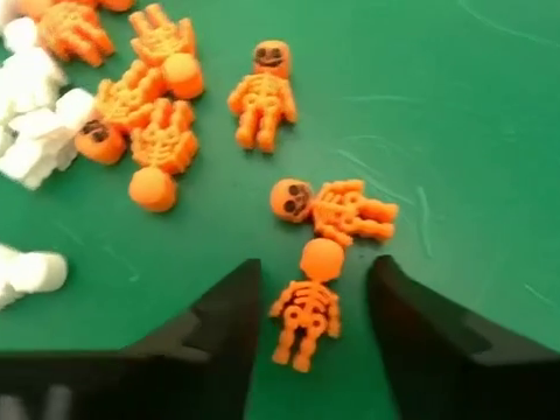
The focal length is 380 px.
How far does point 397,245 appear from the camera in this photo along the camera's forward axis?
10.9 cm

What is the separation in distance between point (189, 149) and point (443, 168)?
0.252ft

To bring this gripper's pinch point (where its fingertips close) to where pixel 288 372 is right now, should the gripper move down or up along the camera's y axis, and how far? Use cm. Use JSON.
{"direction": "down", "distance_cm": 2.6}

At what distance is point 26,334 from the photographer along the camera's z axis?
113mm

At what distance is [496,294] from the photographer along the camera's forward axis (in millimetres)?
103

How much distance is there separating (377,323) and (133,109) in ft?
0.31

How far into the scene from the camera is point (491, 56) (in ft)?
0.39

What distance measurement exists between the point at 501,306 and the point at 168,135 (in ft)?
0.35

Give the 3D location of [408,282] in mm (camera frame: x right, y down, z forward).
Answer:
(30, 17, 88)

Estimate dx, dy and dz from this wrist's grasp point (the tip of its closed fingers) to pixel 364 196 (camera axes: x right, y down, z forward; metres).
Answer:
(0.016, -0.023, 0.003)

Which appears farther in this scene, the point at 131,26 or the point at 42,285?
the point at 131,26

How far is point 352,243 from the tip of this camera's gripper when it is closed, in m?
0.01

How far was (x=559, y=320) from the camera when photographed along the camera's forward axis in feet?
0.33

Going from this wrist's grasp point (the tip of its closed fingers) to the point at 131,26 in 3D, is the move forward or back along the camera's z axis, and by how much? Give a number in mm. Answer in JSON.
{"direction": "forward", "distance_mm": 25}

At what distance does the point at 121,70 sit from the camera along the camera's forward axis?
0.428ft

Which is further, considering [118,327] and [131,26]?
[131,26]

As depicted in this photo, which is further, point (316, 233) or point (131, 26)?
point (131, 26)

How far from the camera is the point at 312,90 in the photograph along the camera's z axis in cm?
12.2

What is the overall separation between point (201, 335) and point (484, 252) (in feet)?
0.27

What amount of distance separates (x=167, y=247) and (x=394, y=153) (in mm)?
75

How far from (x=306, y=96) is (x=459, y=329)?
0.274 feet

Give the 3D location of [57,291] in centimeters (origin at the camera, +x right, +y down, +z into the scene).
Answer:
(-6.8, 2.5, 11.5)

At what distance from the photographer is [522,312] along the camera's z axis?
10.2 cm

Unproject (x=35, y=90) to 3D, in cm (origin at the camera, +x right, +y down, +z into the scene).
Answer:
(-7.7, -3.8, 11.7)

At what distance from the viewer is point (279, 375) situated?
0.342ft
